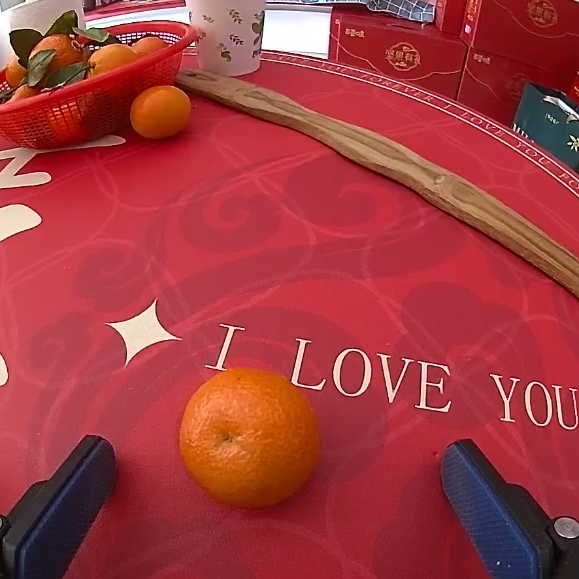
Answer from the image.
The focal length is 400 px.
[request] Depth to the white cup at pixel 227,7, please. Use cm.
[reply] 22.1
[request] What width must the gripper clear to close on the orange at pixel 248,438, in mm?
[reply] 34
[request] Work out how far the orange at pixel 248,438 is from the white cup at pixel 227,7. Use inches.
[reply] 11.3
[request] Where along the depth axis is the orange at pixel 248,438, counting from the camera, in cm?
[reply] 8.5
